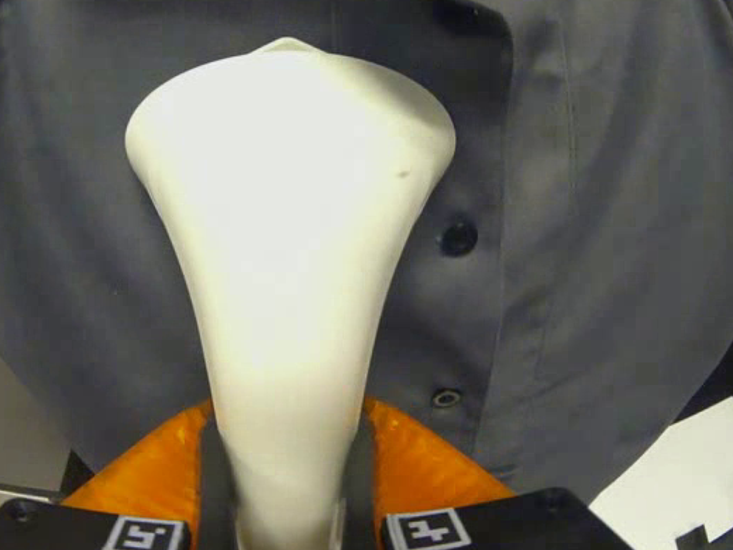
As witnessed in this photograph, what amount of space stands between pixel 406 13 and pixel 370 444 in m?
0.15

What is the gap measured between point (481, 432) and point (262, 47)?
0.24 m

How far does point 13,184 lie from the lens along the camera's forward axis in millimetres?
135

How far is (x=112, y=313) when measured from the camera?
0.17 m

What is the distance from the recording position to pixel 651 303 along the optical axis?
0.22 meters

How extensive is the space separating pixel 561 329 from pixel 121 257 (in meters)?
0.21

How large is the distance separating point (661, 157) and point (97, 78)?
10.11 inches

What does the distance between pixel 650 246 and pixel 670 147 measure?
0.06 metres

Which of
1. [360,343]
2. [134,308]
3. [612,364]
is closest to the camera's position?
[360,343]

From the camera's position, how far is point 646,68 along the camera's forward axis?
0.16 m

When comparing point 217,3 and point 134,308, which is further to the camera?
point 134,308

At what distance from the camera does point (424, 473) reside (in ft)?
0.35

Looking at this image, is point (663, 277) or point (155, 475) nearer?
point (155, 475)

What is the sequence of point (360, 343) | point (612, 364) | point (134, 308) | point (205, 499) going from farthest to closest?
point (612, 364) → point (134, 308) → point (360, 343) → point (205, 499)

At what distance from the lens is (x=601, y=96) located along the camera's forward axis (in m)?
0.17

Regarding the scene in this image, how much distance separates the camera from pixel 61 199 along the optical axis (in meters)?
0.15

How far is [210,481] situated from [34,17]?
0.20 metres

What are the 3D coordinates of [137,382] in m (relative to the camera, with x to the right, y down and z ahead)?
(-0.102, 0.062, 0.186)

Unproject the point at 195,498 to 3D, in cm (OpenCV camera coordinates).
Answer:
(-3.6, 6.2, 8.8)

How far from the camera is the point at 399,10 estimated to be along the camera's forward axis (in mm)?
129

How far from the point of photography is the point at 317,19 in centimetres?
13.1

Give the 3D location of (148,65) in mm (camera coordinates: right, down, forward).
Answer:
(-76, -84, 131)

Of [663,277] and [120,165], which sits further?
[663,277]
